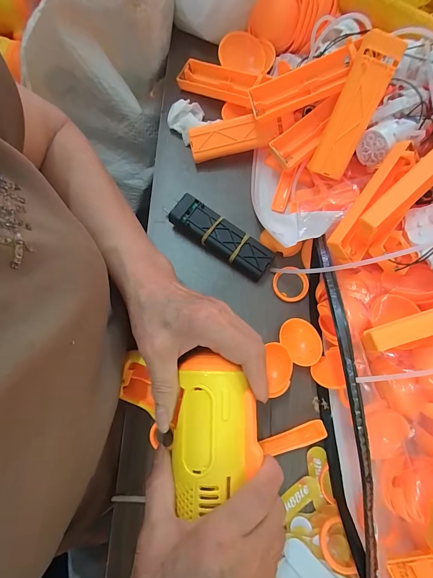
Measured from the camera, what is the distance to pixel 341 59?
27.4cm

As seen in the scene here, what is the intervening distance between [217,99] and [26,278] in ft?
0.970

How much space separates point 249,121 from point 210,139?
0.044m

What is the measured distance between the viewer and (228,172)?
33.2 centimetres

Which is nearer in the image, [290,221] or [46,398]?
[46,398]

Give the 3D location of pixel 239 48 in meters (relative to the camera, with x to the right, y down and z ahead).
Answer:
(0.025, -0.272, 0.338)

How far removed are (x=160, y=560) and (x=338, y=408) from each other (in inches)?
7.02

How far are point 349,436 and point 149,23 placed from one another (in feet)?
1.485

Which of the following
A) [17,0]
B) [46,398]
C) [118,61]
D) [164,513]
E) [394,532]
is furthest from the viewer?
[17,0]

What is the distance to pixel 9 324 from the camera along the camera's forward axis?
147 mm

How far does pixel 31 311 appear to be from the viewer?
0.511 ft

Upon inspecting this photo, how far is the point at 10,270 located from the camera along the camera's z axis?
149mm

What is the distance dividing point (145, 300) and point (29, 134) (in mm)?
158

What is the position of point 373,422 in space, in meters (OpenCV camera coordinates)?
(0.125, 0.106, 0.238)

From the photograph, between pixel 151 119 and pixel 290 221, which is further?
pixel 151 119

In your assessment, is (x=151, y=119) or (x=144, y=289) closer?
(x=144, y=289)

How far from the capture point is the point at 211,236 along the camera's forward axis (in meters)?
0.291

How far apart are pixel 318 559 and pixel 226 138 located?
0.383m

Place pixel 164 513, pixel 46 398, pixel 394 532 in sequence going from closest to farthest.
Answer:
pixel 46 398 < pixel 164 513 < pixel 394 532

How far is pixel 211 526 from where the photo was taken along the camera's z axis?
173 millimetres

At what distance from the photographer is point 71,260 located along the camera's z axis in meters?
0.179

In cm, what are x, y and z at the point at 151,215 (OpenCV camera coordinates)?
(-7.0, -7.9, 32.2)

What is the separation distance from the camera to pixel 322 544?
0.779 feet
